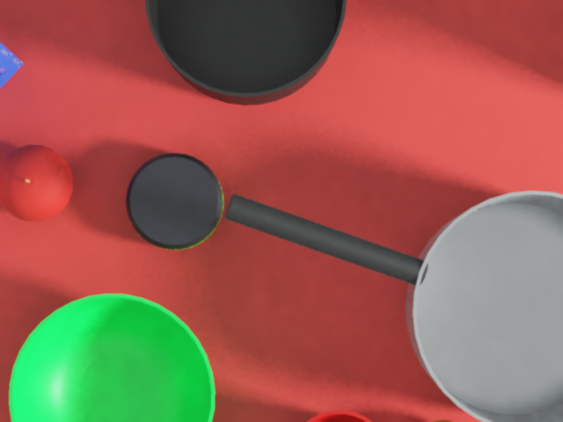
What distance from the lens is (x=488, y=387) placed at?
144.1cm

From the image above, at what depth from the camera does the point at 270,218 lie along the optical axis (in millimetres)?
1311

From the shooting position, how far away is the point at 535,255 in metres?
1.446

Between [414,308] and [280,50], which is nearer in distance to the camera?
[414,308]

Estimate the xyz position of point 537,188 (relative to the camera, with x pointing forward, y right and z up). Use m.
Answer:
(1.452, 0.229, 0.020)

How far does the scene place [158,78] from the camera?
1455 millimetres

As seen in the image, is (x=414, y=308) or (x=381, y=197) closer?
(x=414, y=308)

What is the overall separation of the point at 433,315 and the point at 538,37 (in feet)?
0.878

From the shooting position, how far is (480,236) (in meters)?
1.446

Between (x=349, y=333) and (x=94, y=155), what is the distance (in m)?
0.279

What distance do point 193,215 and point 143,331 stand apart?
4.45 inches

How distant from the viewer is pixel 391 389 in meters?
1.445

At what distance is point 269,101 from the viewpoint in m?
1.442

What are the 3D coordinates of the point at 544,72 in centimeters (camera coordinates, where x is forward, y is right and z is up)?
(145.6, 23.7, 12.5)

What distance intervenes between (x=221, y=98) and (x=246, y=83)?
0.048 metres

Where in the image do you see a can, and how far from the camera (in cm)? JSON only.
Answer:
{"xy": [174, 201], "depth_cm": 141.5}

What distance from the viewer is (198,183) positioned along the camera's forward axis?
55.75 inches
